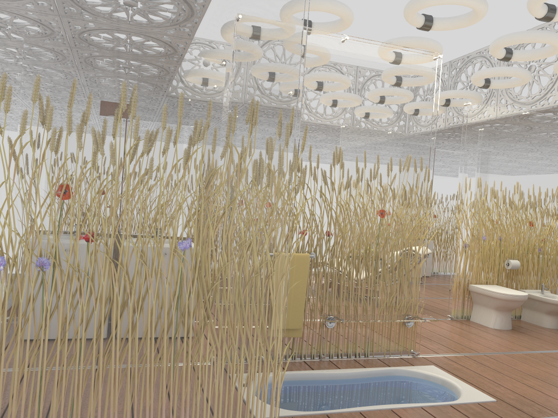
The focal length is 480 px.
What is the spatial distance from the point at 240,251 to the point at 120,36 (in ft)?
3.65

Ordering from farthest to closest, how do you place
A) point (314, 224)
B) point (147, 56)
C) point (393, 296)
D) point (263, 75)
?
point (393, 296) → point (314, 224) → point (263, 75) → point (147, 56)

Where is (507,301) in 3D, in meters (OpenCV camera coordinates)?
(2.52, 1.02, 5.32)

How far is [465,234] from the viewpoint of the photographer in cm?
577

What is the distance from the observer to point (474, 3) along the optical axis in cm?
402

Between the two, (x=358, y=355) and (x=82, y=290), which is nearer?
(x=82, y=290)

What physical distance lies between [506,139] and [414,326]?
3053 millimetres

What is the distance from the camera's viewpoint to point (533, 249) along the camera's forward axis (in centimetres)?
610

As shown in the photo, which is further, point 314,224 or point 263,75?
point 314,224

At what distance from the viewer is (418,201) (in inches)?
161

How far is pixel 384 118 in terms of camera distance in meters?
3.97

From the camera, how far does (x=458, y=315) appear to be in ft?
18.9

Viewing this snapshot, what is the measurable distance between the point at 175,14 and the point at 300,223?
196 centimetres

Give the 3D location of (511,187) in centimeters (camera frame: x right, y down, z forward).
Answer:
(287, -27, 596)

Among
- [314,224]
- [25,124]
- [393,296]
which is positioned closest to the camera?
[25,124]

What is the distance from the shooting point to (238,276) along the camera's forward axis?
92.1 inches

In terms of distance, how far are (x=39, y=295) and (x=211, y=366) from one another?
2.73 ft

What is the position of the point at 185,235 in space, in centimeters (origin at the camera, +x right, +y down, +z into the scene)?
(-44, 12, 225)

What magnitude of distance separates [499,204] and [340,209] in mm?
3005

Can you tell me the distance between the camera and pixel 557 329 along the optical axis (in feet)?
18.6

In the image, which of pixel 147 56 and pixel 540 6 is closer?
pixel 147 56

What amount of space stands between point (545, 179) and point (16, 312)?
611 centimetres

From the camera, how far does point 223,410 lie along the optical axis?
2336 millimetres
